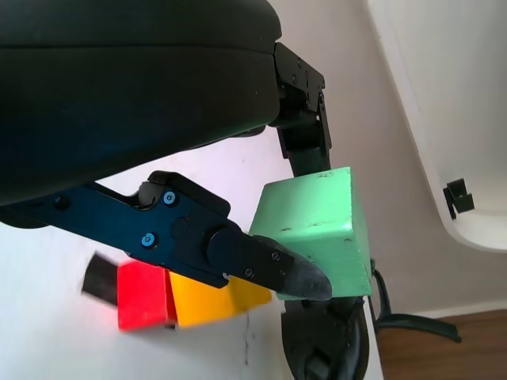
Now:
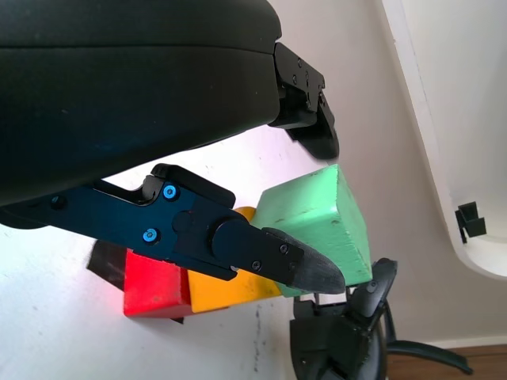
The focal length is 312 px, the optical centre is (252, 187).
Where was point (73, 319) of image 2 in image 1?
[72, 339]
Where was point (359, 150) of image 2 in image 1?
[346, 136]
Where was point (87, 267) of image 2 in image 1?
[82, 289]
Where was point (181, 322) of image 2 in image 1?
[173, 329]
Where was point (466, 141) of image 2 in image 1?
[451, 121]
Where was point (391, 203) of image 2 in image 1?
[381, 185]
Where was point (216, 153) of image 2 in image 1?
[199, 163]
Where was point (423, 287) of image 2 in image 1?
[417, 262]
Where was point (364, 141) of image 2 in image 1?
[350, 127]
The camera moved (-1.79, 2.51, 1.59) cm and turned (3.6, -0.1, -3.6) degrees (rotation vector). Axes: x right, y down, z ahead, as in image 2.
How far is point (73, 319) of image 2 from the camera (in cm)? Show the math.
Same point in image 1: (72, 339)
Lens distortion: small
Corrected for the turn = (72, 339) rotated by (-3.6, 0.1, 3.6) degrees = (57, 352)
Parallax in y = 352 - 319 = 33 px
Pixels from centre = 352 - 187 = 165 px
Depth = (focal length × move down - pixels from centre × move ahead) / parallax = (312 × 2.51 - 165 × 1.59) / 33 = (783.12 - 262.35) / 33 = 520.77 / 33 = 15.8 cm
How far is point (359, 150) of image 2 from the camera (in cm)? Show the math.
Same point in image 1: (346, 136)
Lens distortion: small
Corrected for the turn = (346, 136) rotated by (-3.6, 0.1, 3.6) degrees = (348, 162)
Parallax in y = 162 - 150 = 12 px
Pixels from centre = 162 - 187 = -25 px
Depth = (focal length × move down - pixels from centre × move ahead) / parallax = (312 × 2.51 - (-25) × 1.59) / 12 = (783.12 - (-39.75)) / 12 = 822.87 / 12 = 68.6 cm
